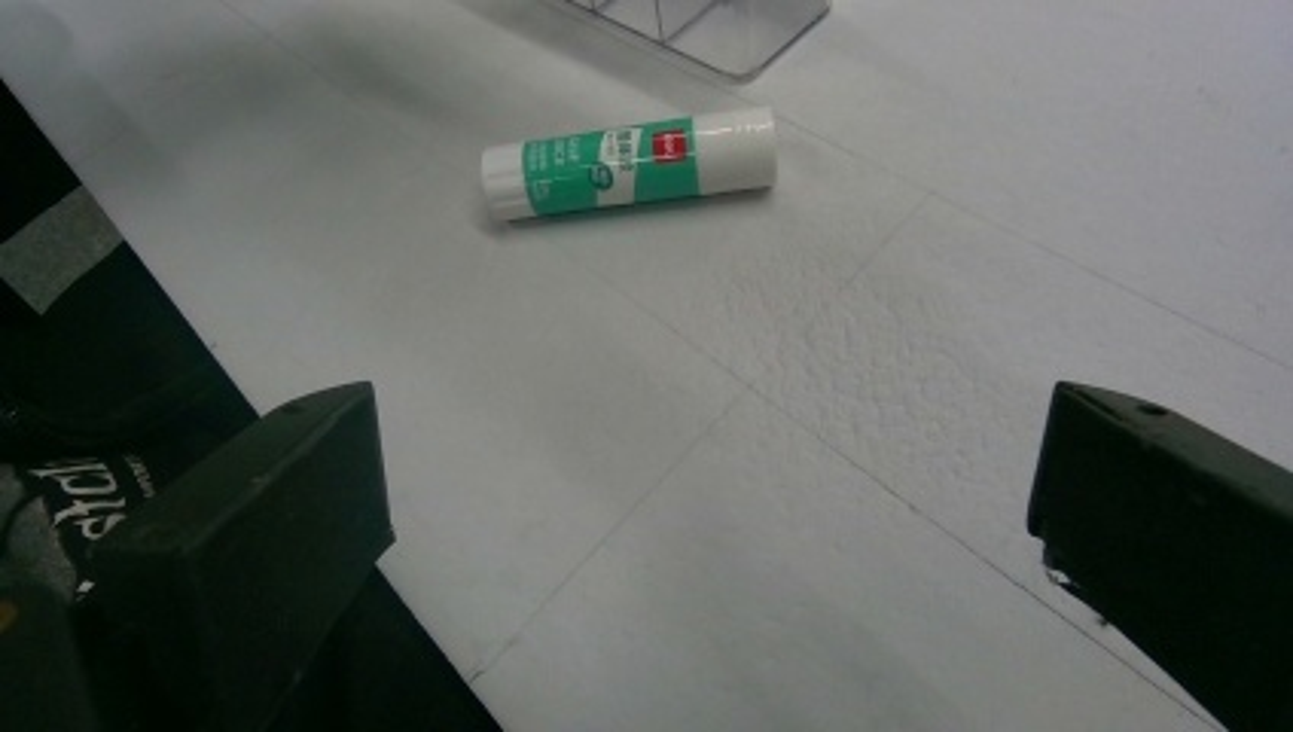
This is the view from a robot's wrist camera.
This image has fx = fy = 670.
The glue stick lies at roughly 21.2 centimeters from the camera.
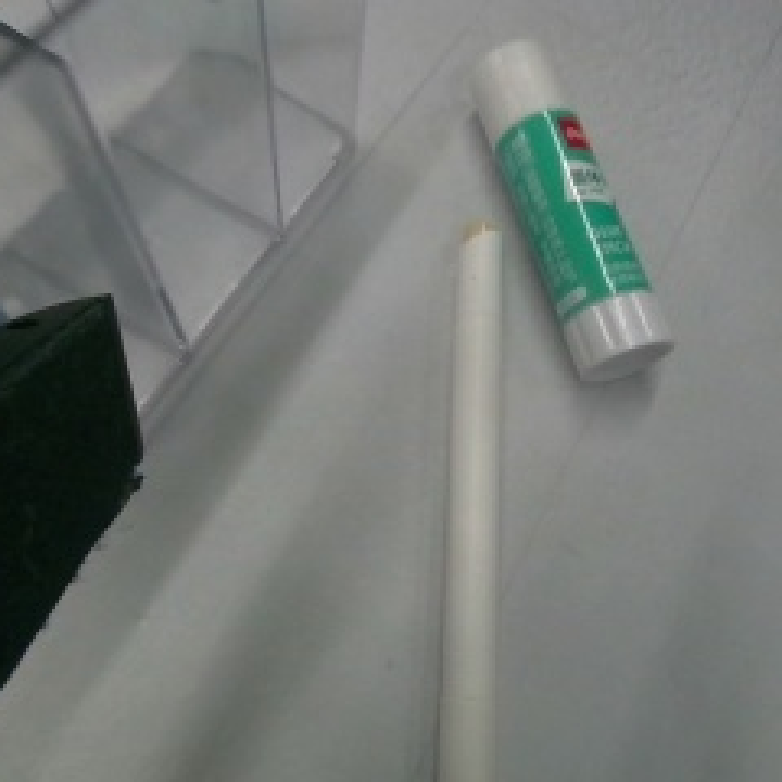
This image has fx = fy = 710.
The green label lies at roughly 18.0 centimeters from the camera.
